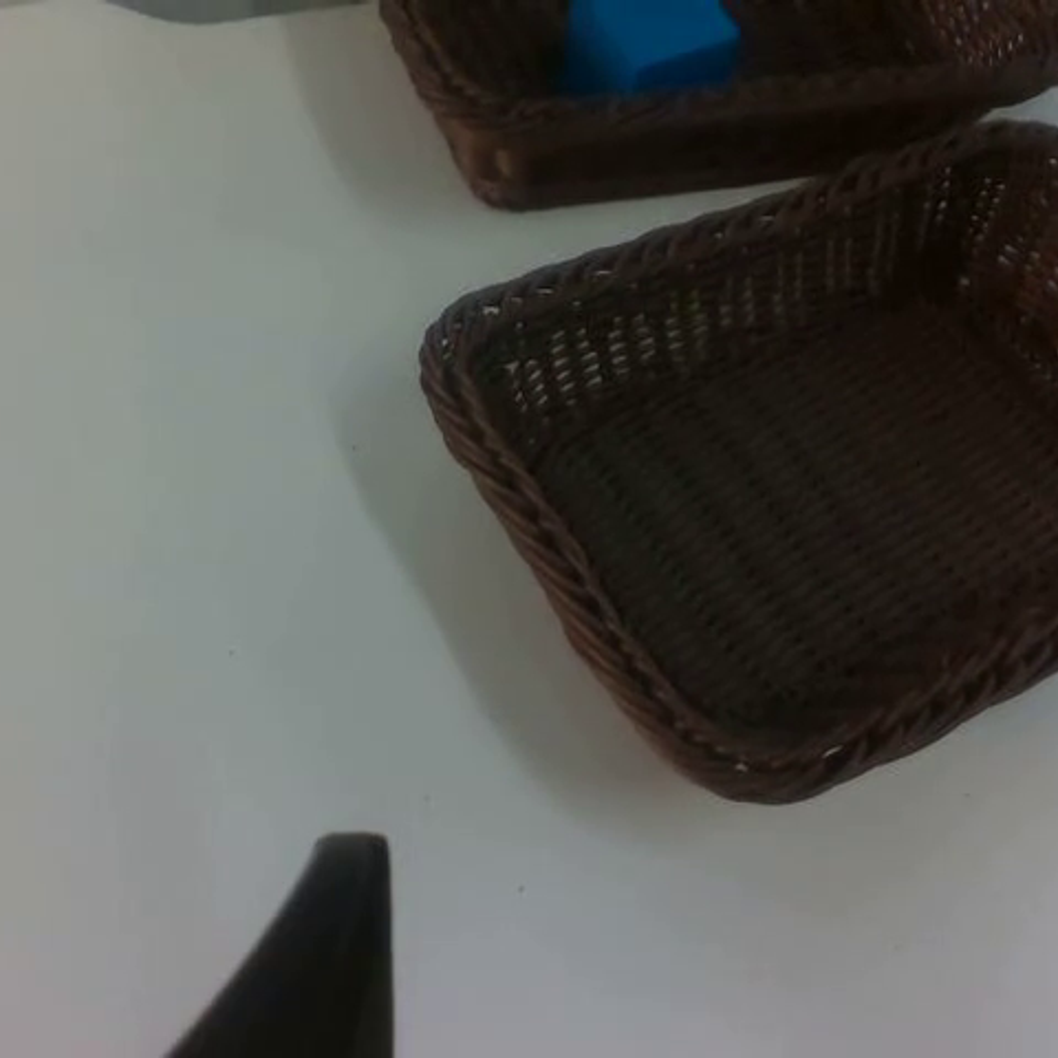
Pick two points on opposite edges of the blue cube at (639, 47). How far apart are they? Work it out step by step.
Physical size ≈ 6.6 cm
Endpoints: (567, 47), (737, 47)
Apparent size = 737 − 567 = 170 px
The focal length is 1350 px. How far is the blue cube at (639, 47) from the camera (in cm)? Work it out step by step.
Depth = focal length × physical size ÷ apparent size = 1350 × 6.6 ÷ 170 = 52.4 cm
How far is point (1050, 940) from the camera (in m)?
0.415
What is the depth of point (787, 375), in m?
0.507
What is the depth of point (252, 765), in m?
0.416
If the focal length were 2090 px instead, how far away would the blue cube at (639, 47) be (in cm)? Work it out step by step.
Depth = focal length × physical size ÷ apparent size = 2090 × 6.6 ÷ 170 = 81.1 cm
